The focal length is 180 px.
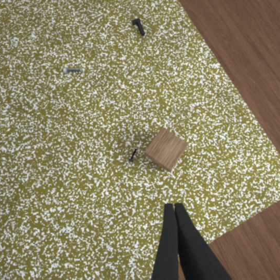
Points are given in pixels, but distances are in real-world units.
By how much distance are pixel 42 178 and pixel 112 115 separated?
0.159m

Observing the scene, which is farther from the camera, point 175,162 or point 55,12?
point 55,12

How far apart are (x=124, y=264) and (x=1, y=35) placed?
18.95 inches

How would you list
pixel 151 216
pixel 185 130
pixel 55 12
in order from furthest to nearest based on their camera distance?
pixel 55 12
pixel 185 130
pixel 151 216

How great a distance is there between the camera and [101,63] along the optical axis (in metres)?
0.356

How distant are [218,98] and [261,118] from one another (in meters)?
1.183

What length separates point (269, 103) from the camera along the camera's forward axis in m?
1.264

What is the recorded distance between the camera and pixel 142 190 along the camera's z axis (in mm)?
304

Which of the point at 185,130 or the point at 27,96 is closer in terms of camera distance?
the point at 185,130

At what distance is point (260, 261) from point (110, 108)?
4.479ft

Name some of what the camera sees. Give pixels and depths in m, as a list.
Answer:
- cube (166, 149): 0.266 m
- bolt (133, 154): 0.312 m
- hex key (139, 26): 0.358 m

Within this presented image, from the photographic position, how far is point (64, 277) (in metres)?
0.287

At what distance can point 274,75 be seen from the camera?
1305 mm

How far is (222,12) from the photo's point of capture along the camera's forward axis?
144.0 cm

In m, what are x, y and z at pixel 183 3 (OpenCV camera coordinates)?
(0.363, -1.140, 1.477)

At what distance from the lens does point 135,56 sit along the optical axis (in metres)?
0.355

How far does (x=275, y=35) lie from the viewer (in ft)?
4.498

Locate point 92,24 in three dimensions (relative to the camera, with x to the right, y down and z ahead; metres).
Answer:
(-0.095, -0.233, 0.374)
